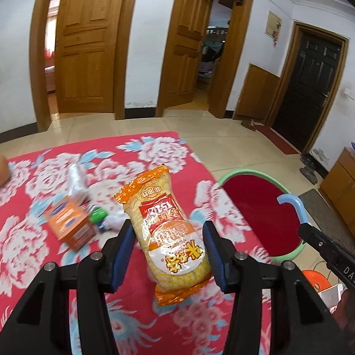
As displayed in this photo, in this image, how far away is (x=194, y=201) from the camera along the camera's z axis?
0.277 metres

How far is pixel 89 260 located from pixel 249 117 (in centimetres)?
277.2

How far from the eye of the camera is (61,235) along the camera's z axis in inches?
5.69

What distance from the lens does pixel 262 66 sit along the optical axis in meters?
1.768

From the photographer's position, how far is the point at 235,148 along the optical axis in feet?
5.342

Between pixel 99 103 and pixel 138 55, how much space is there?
2.410 feet

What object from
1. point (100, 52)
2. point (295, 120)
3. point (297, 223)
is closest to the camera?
point (297, 223)

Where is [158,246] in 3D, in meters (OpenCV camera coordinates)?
(-0.011, 0.041, 0.095)

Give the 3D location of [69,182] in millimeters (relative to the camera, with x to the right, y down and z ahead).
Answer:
(-169, 6, 226)

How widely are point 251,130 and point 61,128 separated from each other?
7.814ft

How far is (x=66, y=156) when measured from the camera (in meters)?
0.304

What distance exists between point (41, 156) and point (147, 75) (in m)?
1.527

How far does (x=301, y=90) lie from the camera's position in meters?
1.791

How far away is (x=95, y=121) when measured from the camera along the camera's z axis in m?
1.584

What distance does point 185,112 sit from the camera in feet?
7.006

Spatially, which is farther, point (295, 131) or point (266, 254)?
point (295, 131)

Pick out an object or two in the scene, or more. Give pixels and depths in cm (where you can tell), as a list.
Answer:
- red floral table (9, 259)
- clear plastic wrapper (76, 180)
- bin (257, 218): 46.0 cm
- orange box (70, 224): 15.7 cm

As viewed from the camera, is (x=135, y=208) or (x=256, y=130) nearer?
(x=135, y=208)
